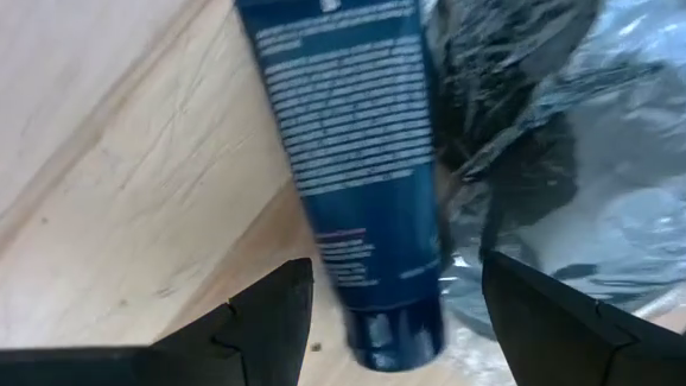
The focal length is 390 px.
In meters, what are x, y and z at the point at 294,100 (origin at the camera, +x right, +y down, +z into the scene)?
(-0.011, -0.022, 0.091)

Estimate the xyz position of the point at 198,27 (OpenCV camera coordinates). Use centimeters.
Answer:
(-3.6, -4.1, 9.8)

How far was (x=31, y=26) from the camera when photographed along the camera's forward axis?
90 mm

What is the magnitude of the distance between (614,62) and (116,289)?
14.4 centimetres

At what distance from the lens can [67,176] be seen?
0.098 metres

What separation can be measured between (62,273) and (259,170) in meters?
0.058

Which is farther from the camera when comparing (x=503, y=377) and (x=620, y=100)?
(x=503, y=377)

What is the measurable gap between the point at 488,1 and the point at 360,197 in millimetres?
59

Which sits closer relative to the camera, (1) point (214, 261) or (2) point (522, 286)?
(2) point (522, 286)

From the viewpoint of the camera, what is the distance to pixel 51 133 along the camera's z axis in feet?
0.314

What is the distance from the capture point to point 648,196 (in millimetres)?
101

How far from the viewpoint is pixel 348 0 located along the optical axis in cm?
8.6

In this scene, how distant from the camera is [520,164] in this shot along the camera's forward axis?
0.335 ft

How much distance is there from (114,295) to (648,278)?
15.4 cm

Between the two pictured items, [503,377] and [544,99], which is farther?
[503,377]

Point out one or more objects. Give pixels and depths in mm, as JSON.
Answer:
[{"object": "dark blue tube", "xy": [357, 159], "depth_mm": 92}]

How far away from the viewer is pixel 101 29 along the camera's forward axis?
3.67 inches

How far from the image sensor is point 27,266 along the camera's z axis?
0.331 ft
